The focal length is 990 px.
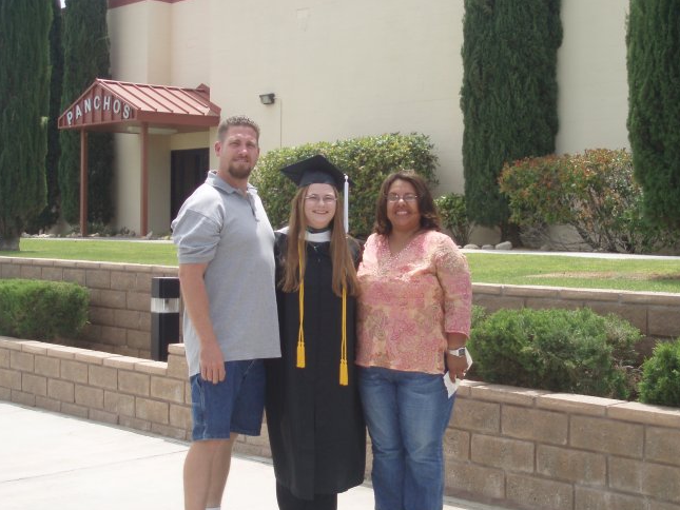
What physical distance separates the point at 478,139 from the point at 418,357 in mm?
11635

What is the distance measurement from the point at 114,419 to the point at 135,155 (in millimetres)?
16799

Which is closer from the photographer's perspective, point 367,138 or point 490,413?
point 490,413

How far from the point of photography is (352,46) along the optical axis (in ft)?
61.0

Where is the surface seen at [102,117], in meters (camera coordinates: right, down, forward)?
(-5.05, -2.93, 21.21)

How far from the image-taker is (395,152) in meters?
16.3

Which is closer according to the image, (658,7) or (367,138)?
(658,7)

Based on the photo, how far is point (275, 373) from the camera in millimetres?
4547

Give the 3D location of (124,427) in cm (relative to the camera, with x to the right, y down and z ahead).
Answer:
(-169, 136, 784)

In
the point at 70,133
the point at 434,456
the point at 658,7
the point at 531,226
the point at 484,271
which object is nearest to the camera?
the point at 434,456

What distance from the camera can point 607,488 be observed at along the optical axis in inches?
199

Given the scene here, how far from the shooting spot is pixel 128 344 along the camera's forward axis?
9.86 meters

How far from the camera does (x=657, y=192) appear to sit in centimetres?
795

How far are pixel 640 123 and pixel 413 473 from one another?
4.67m

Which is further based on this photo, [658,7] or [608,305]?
[658,7]

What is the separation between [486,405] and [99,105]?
1720 cm

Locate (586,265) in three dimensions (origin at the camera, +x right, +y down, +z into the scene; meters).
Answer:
(2.42, 0.10, 9.76)

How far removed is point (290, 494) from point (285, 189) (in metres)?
12.6

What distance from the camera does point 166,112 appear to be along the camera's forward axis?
20.8m

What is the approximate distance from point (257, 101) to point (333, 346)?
16.7 metres

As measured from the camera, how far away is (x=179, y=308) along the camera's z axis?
28.5ft

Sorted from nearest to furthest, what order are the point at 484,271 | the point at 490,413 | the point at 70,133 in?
the point at 490,413 < the point at 484,271 < the point at 70,133

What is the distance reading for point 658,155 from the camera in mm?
7976
